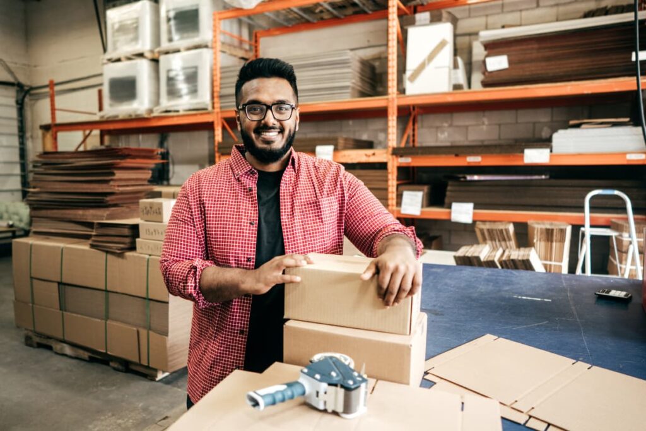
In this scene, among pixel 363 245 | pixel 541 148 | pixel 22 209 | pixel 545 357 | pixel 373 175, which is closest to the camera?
pixel 545 357

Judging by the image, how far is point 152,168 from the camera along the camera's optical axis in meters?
5.99

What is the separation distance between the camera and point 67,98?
23.6ft

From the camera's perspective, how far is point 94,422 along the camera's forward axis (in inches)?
98.7

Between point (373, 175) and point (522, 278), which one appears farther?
point (373, 175)

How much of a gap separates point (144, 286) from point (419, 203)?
7.31ft

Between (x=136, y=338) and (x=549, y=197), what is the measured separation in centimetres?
325

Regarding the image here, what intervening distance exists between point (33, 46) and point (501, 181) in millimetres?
8204

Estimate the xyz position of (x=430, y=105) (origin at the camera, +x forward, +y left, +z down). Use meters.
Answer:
(4.02, -0.98, -1.01)

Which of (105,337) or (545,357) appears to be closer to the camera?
(545,357)

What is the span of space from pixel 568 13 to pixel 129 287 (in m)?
4.18

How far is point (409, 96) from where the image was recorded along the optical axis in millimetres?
3609

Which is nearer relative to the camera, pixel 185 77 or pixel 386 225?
pixel 386 225

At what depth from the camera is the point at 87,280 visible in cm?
326

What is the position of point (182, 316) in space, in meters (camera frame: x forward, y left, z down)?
(3.02, 0.97, 0.69)

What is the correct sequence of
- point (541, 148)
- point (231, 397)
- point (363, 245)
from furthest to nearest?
point (541, 148), point (363, 245), point (231, 397)

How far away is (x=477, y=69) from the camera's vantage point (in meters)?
3.91

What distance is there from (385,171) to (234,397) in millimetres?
3132

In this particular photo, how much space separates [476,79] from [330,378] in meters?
3.70

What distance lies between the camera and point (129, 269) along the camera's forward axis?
3.05 metres

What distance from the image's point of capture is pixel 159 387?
9.70ft

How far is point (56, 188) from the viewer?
3.74 metres

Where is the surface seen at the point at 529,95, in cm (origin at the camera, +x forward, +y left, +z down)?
(321, -151, -87)
